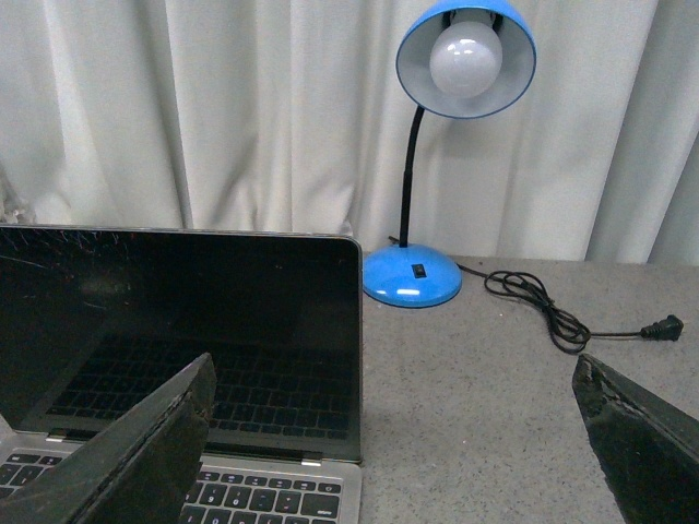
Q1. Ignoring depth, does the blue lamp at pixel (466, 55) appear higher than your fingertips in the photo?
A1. Yep.

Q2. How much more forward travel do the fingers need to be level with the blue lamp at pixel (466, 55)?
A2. For the fingertips to be even with the blue lamp at pixel (466, 55), the arm must advance 0.32 metres.

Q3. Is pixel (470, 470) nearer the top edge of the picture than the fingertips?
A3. Nope.

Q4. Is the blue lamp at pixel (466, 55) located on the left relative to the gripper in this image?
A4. nope

